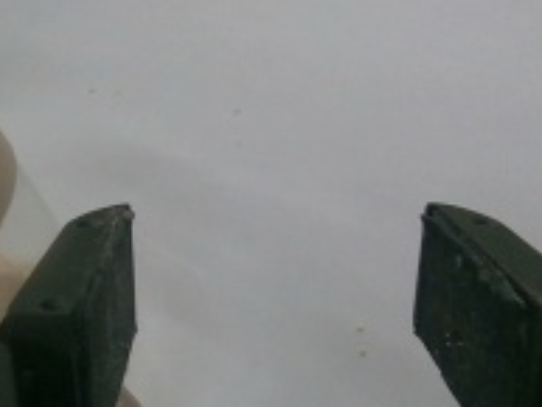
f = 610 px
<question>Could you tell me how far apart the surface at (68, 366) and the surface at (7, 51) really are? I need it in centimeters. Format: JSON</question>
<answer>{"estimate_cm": 34}</answer>
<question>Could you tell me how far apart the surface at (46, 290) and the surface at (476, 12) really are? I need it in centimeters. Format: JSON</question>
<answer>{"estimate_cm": 27}</answer>
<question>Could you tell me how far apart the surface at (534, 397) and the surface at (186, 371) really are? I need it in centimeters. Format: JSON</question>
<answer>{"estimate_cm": 14}</answer>
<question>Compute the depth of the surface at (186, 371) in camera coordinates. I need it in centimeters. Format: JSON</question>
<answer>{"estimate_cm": 19}</answer>
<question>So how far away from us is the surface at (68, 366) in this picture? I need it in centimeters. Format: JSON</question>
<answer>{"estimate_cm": 7}</answer>
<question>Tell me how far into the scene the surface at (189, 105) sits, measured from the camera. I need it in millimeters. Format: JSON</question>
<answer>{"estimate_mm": 292}</answer>
